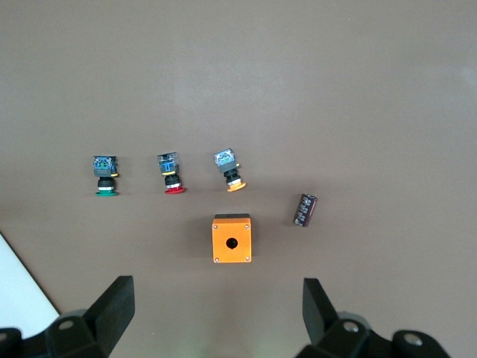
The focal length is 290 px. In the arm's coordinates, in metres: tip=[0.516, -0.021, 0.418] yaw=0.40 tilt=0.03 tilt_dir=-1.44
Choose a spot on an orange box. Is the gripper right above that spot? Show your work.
Orange box: at (231, 227)
Spot straight below the gripper: (234, 181)
Error right in the image ~ -0.006 m
Error up in the image ~ -0.082 m
Image right, in the arm's axes = (cos(yaw), sin(yaw)) = (cos(0.40), sin(0.40)) = (0.921, 0.389)
Image up, in the arm's axes = (-sin(yaw), cos(yaw)) = (-0.389, 0.921)
Move = error right * image right + error up * image up = -0.006 * (0.921, 0.389) + (-0.082) * (-0.389, 0.921) = (0.026, -0.078) m
Goal = tip + move = (0.516, -0.021) + (0.026, -0.078) = (0.542, -0.099) m
Length of the move = sqrt(0.026**2 + (-0.078)**2) = 0.082 m
Lined up (within 0.02 m)? 0.082 >= 0.02, so no
